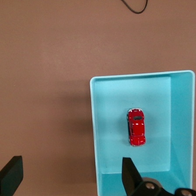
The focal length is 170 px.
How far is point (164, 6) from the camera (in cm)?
45.9
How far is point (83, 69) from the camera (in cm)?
49.2
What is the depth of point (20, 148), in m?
0.534
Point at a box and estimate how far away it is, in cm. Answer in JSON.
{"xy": [182, 125], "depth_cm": 44.0}
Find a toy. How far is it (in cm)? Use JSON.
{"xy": [137, 126], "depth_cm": 46.8}
